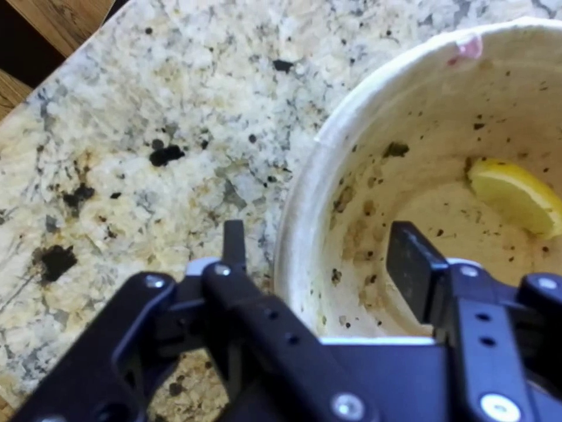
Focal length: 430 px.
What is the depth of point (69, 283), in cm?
22.2
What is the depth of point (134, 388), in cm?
9.2
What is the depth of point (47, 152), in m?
0.219
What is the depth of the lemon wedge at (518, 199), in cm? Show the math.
Physical size ≈ 2.7 cm
Opposite edges: (504, 219), (535, 176)
Size in the image = sqrt((535 - 504)^2 + (219 - 176)^2) = 53 px
Distance = focal length * physical size / size in the image = 430 * 2.7 / 53 = 21.9 cm
